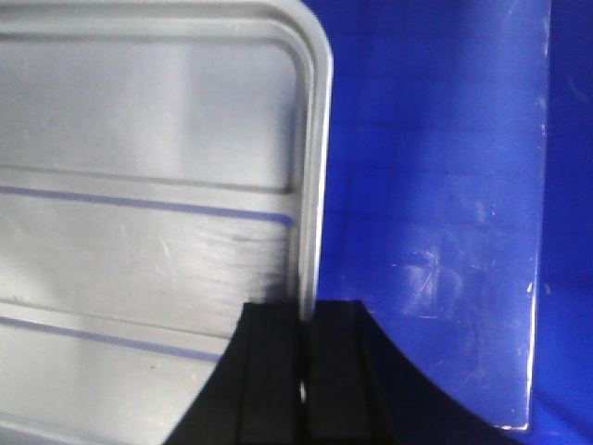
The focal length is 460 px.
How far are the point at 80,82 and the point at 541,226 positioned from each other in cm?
26.5

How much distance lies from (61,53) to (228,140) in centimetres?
6.0

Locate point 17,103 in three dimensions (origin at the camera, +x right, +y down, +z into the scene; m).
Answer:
(-0.088, -0.033, 0.146)

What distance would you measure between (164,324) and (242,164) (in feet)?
0.181

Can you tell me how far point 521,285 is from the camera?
0.918 feet

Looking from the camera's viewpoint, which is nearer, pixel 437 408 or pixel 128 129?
pixel 437 408

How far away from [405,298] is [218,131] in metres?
0.191

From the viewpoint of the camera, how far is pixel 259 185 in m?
0.133

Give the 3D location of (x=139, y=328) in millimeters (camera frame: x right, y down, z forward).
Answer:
(-49, 38, 143)

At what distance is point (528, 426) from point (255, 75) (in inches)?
10.14

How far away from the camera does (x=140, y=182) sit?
0.140m

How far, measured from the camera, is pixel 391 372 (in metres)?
0.084

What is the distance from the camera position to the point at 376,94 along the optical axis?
30.1 cm

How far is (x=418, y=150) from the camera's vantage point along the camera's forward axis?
0.295 m

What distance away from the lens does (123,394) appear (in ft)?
0.483

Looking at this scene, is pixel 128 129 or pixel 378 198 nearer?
pixel 128 129

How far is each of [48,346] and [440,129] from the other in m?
0.245

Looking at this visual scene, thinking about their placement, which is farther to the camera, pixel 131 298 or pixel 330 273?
pixel 330 273

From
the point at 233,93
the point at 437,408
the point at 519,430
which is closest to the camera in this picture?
the point at 437,408

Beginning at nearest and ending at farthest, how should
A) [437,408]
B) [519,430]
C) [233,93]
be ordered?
[437,408] < [233,93] < [519,430]

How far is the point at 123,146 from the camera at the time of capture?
0.140 m

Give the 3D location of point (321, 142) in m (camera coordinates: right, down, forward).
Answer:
(0.007, -0.017, 0.117)

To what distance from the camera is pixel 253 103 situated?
131 mm
